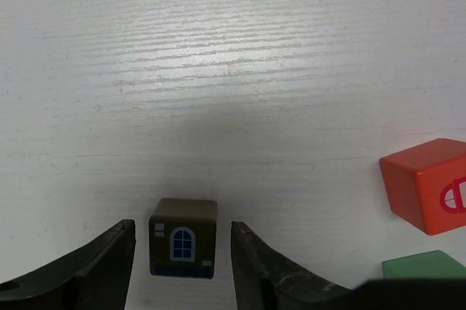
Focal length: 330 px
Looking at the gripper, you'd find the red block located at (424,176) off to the right in this shot.
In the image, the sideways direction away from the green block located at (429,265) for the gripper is left.
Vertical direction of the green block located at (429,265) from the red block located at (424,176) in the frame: down
